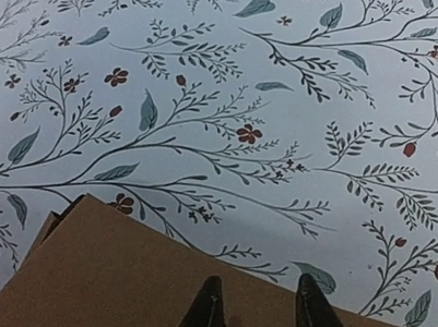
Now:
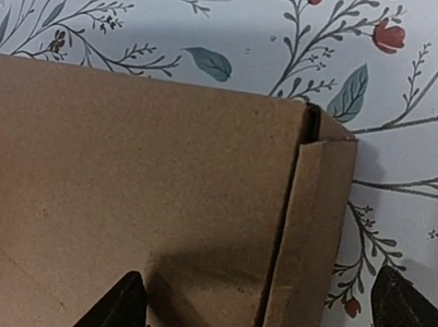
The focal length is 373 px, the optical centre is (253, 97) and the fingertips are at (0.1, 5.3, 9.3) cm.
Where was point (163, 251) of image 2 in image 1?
out of view
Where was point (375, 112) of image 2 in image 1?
[434, 320]
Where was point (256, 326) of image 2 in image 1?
out of view
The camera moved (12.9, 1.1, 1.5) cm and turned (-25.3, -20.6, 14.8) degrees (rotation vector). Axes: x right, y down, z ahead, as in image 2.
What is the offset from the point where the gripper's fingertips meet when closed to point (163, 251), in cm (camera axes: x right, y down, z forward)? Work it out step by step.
Same point in image 1: out of view, so can't triangulate
Depth: about 9.5 cm
Right of the camera: about -2.5 cm
Down from the camera: about 4.3 cm
Offset = (right, down, depth) - fingertips = (-2.5, 4.3, 9.5) - (0.1, 5.3, 9.3) = (-2.6, -1.0, 0.2) cm
Would the fingertips close on that exact spot? maybe
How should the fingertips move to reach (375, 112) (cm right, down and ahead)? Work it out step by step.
Same point in image 1: (434, 320)
Lens distortion: too large to triangulate
Depth: about 12.7 cm
Right of the camera = (x - centre x) * depth / focal length = (375 - 253) * 12.7 / 373 = 4.2 cm
Down from the camera = (y - centre y) * depth / focal length = (112 - 97) * 12.7 / 373 = 0.5 cm
Offset = (right, down, depth) - fingertips = (4.2, 0.5, 12.7) - (0.1, 5.3, 9.3) = (4.1, -4.8, 3.4) cm
Would the fingertips close on that exact spot? no
